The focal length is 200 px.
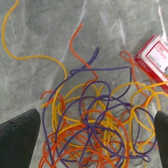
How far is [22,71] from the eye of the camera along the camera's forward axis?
0.704ft

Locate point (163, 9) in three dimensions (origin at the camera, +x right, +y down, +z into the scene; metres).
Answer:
(0.104, -0.097, 0.250)

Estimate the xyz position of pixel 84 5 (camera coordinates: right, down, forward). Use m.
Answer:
(0.001, -0.090, 0.231)

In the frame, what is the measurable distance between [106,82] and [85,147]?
0.08 meters

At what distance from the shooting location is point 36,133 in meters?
0.15

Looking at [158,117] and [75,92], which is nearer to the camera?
[158,117]

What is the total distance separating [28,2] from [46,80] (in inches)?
3.38

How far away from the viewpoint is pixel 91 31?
230 millimetres

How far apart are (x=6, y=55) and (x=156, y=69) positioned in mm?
166

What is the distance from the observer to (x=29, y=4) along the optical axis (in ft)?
0.72

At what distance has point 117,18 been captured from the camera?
0.779 feet

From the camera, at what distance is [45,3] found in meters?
0.22

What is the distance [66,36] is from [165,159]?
0.535 feet

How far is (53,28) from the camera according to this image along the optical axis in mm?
223

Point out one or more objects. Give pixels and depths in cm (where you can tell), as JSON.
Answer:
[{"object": "cables", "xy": [93, 148]}, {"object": "small red-and-white box", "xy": [163, 64], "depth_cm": 22.8}]

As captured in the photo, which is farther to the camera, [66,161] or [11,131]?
[66,161]

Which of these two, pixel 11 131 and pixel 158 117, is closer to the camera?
pixel 11 131

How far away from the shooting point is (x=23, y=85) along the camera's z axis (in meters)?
0.21
